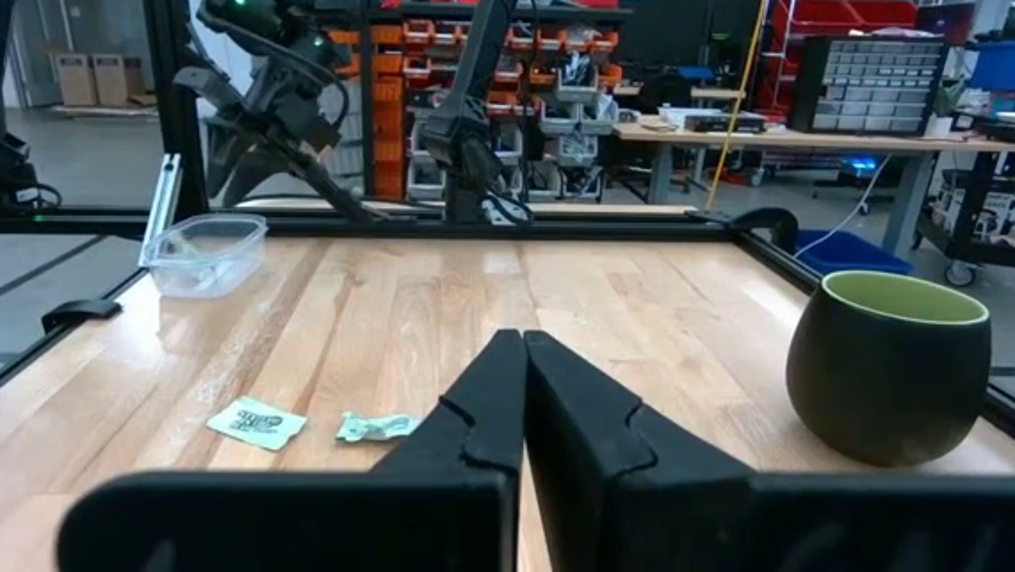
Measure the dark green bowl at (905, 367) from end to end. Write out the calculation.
Actual size ≈ 12.5 cm
Edge pixels: (864, 462), (910, 277)
Size in pixels = √((910 - 864)² + (462 - 277)²) = 191 px
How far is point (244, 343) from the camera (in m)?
0.489
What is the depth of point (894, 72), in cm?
217.6
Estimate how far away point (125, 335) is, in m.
0.490
